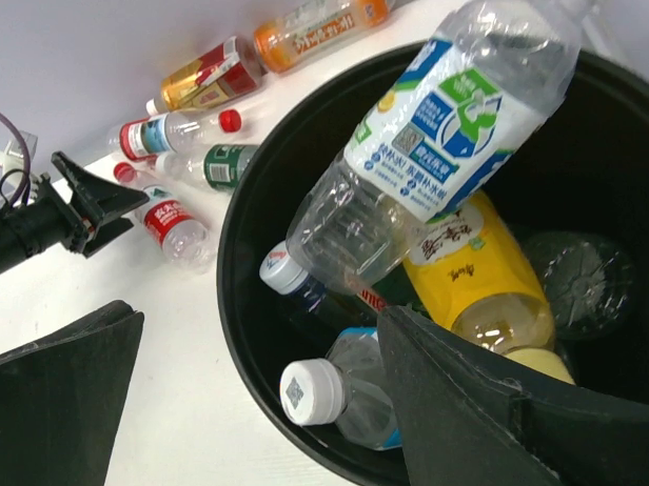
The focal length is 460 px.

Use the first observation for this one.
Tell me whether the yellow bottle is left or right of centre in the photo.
right

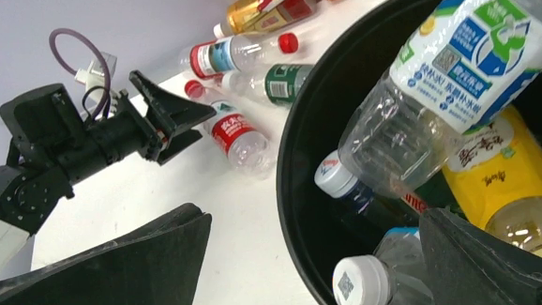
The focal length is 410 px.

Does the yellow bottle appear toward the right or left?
right

